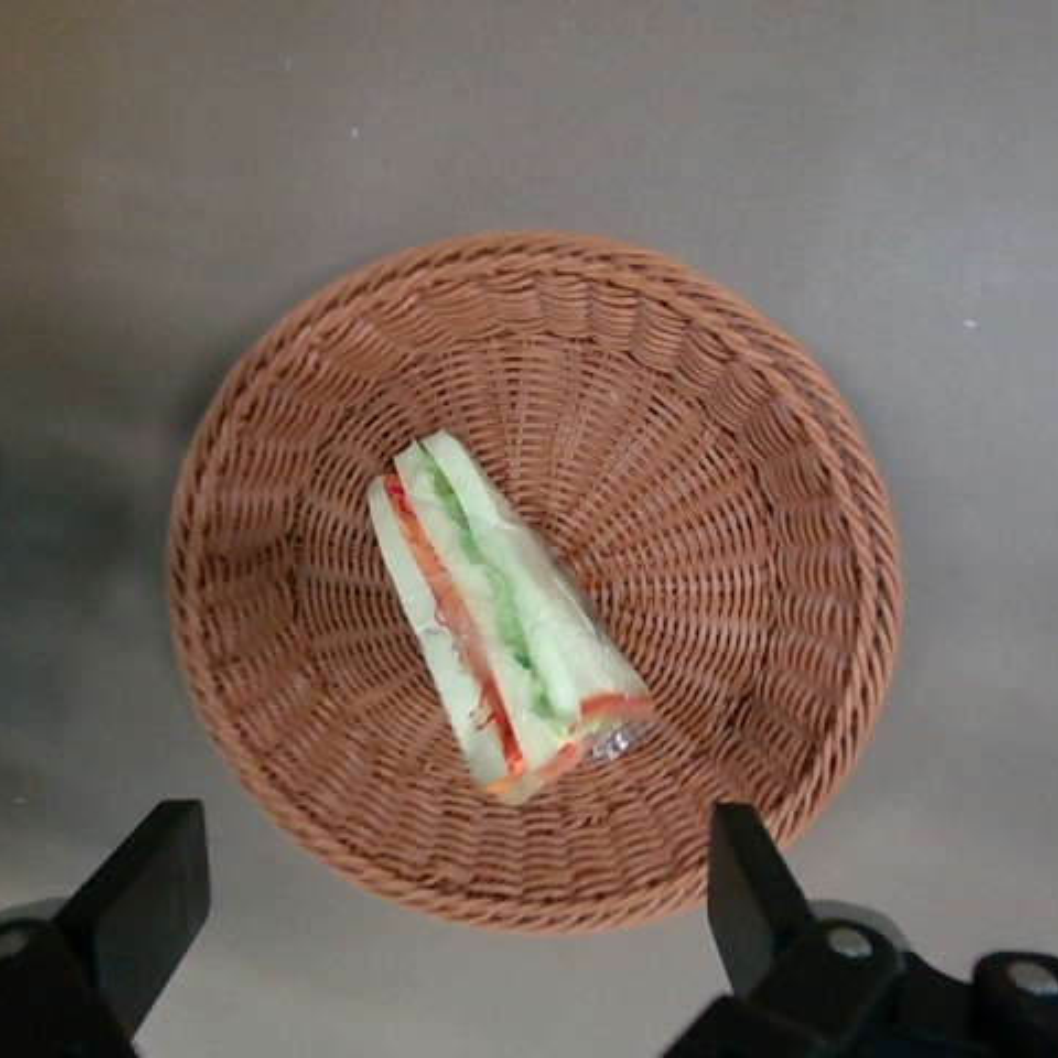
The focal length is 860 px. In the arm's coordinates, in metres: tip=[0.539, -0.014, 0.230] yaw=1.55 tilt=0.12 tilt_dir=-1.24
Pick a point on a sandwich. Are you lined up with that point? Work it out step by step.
Sandwich: at (497, 620)
Going straight down, the gripper lands at: (533, 614)
Gap right in the image ≈ -0.013 m
Gap up in the image ≈ -0.003 m
Image right, in the arm's axes = (cos(yaw), sin(yaw)) = (cos(1.55), sin(1.55)) = (0.021, 1.000)
Image up, in the arm's axes = (-sin(yaw), cos(yaw)) = (-1.000, 0.021)
Move = gap right · image right + gap up · image up = -0.013 · (0.021, 1.000) + (-0.003) · (-1.000, 0.021) = (0.003, -0.013) m
New position = tip + move = (0.539, -0.014) + (0.003, -0.013) = (0.542, -0.027) m
Length of the move = √(0.003² + (-0.013)²) = 0.013 m
Lined up (within 0.02 m)? 0.013 < 0.02, so yes
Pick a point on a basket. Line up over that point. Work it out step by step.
Basket: at (699, 508)
Going straight down, the gripper lands at: (533, 614)
Gap right in the image ≈ 0.063 m
Gap up in the image ≈ 0.023 m
Image right, in the arm's axes = (cos(yaw), sin(yaw)) = (cos(1.55), sin(1.55)) = (0.021, 1.000)
Image up, in the arm's axes = (-sin(yaw), cos(yaw)) = (-1.000, 0.021)
Move = gap right · image right + gap up · image up = 0.063 · (0.021, 1.000) + 0.023 · (-1.000, 0.021) = (-0.022, 0.063) m
New position = tip + move = (0.539, -0.014) + (-0.022, 0.063) = (0.517, 0.049) m
Length of the move = √((-0.022)² + 0.063²) = 0.067 m
Lined up to begin with (within 0.02 m)? 0.067 ≥ 0.02, so no
